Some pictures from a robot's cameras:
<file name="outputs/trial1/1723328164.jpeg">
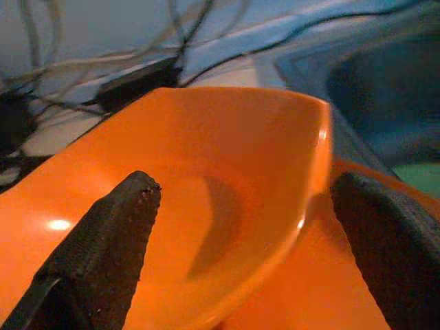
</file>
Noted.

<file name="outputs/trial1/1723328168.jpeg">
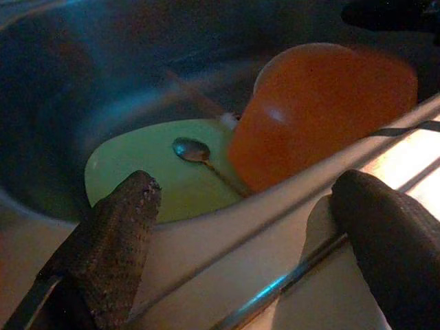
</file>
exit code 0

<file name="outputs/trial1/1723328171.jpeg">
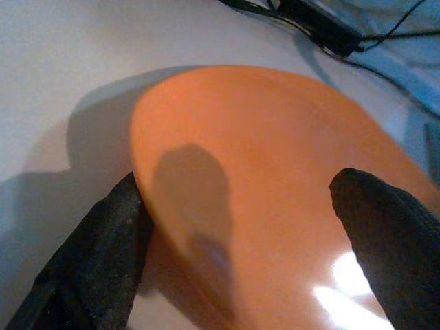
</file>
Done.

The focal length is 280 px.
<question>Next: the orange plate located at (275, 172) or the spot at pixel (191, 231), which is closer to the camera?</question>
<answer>From the camera's viewpoint, the closer of the orange plate located at (275, 172) and the spot at pixel (191, 231) is the spot at pixel (191, 231).</answer>
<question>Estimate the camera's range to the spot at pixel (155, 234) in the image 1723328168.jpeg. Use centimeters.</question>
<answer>The range from the camera to the spot at pixel (155, 234) in the image 1723328168.jpeg is 9.6 cm.</answer>
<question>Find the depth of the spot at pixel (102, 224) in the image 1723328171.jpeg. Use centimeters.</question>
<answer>The spot at pixel (102, 224) in the image 1723328171.jpeg lies at roughly 6.7 cm from the camera.</answer>
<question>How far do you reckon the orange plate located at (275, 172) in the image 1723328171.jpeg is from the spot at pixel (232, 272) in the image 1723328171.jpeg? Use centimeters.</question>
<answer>Straight-line distance, the orange plate located at (275, 172) in the image 1723328171.jpeg to the spot at pixel (232, 272) in the image 1723328171.jpeg: 6.4 cm.</answer>
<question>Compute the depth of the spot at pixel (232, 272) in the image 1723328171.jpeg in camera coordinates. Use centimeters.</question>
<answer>The camera is separated from the spot at pixel (232, 272) in the image 1723328171.jpeg by 8.9 cm.</answer>
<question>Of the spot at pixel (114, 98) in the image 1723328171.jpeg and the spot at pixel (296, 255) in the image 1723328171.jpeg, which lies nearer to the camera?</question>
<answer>When the spot at pixel (114, 98) in the image 1723328171.jpeg and the spot at pixel (296, 255) in the image 1723328171.jpeg are compared by distance to the camera, the closer is the spot at pixel (296, 255) in the image 1723328171.jpeg.</answer>
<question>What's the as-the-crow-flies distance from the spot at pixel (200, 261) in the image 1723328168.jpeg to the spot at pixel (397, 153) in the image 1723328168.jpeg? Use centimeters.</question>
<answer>Going straight from the spot at pixel (200, 261) in the image 1723328168.jpeg to the spot at pixel (397, 153) in the image 1723328168.jpeg covers 8.9 cm.</answer>
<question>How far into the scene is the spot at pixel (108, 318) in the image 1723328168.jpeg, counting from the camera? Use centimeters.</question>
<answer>The spot at pixel (108, 318) in the image 1723328168.jpeg is at a depth of 6.2 cm.</answer>
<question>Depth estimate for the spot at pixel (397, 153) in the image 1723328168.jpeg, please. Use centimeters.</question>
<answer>The spot at pixel (397, 153) in the image 1723328168.jpeg lies at roughly 11.1 cm from the camera.</answer>
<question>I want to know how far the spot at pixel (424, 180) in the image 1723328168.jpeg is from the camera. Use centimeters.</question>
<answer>Along the camera's viewing axis, the spot at pixel (424, 180) in the image 1723328168.jpeg is 10.6 cm out.</answer>
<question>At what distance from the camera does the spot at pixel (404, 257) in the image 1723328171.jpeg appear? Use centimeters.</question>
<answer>The camera sees the spot at pixel (404, 257) in the image 1723328171.jpeg at a depth of 6.8 cm.</answer>
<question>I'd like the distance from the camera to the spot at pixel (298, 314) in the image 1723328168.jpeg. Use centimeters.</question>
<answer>From where the picture was taken, the spot at pixel (298, 314) in the image 1723328168.jpeg is about 8.0 cm away.</answer>
